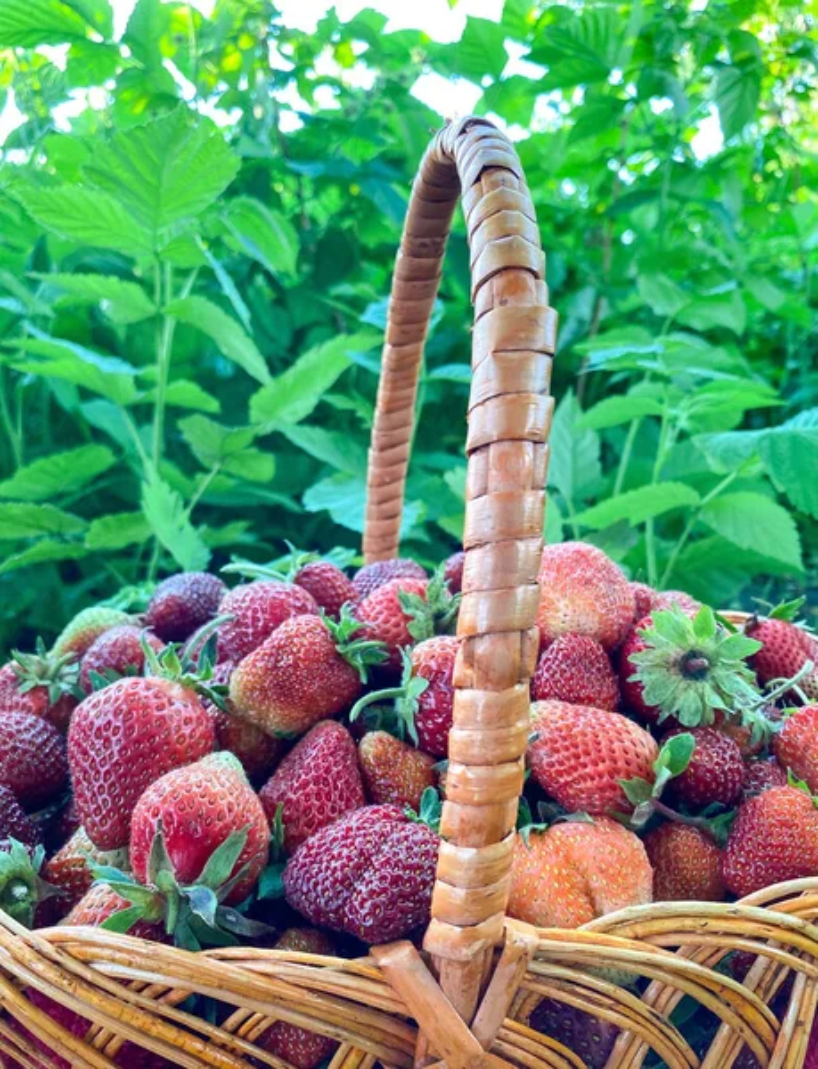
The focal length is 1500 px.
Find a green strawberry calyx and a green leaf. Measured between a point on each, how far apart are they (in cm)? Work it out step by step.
Green strawberry calyx: at (186, 900), depth ~ 36.9 cm
Green leaf: at (86, 218), depth ~ 61.9 cm
Gap in the image plane ~ 23.4 cm
Depth gap = 61.9 - 36.9 = 25.0 cm
Distance = sqrt(gap in the image plane**2 + depth gap**2) = sqrt(23.4**2 + 25.0**2) = 34.2 cm
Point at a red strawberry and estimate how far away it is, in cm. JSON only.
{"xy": [130, 749], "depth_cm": 40.6}
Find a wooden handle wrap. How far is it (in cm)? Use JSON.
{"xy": [485, 517], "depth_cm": 34.7}
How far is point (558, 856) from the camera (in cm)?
38.8
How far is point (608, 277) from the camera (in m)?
0.872
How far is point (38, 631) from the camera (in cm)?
76.6
